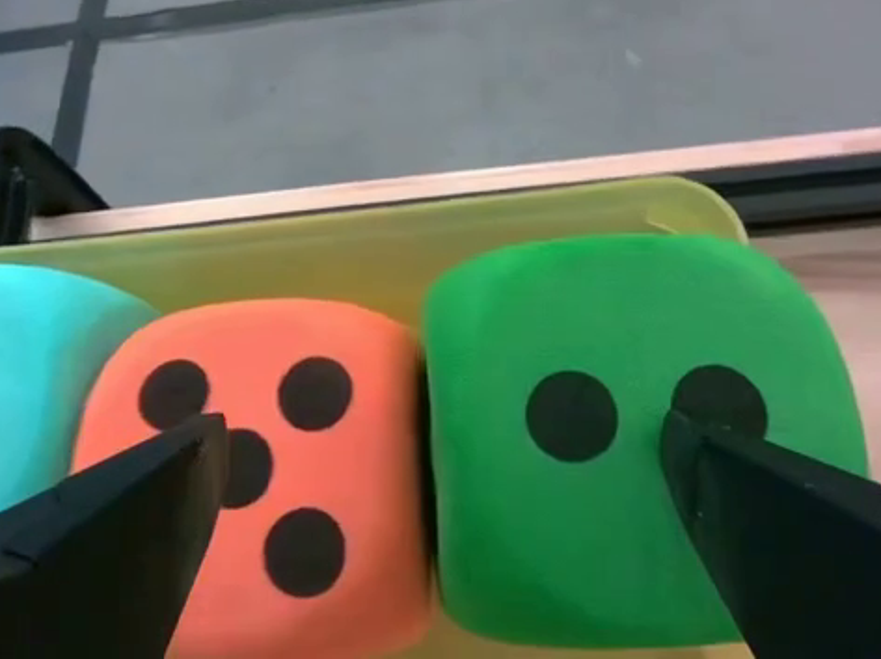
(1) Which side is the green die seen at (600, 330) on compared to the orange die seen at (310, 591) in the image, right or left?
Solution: right
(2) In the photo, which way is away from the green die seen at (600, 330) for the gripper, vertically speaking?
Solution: down
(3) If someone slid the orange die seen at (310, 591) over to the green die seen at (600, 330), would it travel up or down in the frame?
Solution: up
